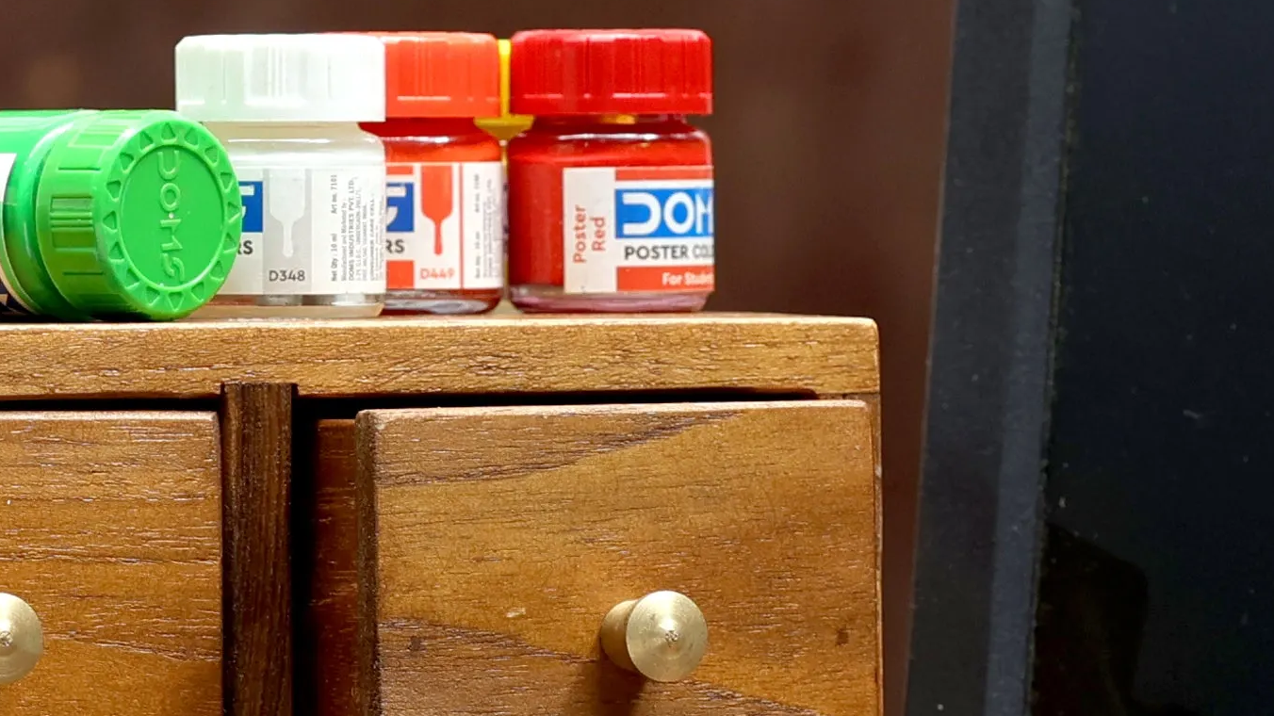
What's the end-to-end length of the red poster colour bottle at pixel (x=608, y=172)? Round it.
2 inches

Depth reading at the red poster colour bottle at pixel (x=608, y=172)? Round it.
40 inches

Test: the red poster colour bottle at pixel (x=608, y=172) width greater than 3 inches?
Nope

